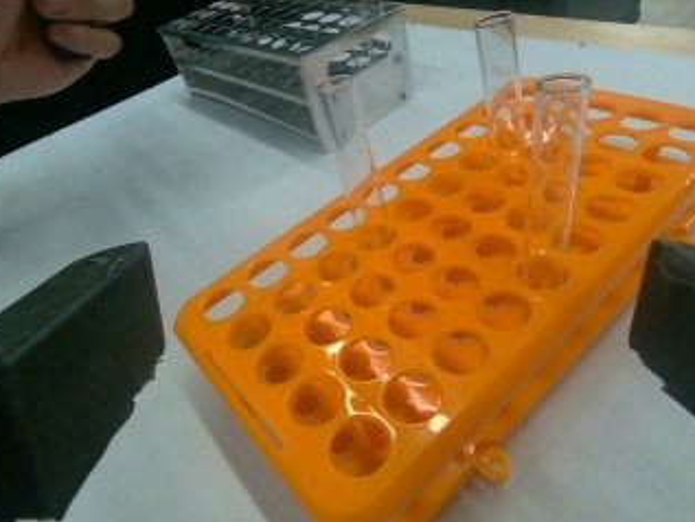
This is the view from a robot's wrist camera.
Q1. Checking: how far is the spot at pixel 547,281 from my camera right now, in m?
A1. 0.170

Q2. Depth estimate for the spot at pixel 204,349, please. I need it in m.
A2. 0.183

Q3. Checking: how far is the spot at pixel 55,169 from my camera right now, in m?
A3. 0.460

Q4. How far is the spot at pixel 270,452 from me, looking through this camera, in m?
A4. 0.148

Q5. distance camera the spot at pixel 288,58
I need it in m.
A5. 0.330

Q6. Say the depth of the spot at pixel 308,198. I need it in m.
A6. 0.330

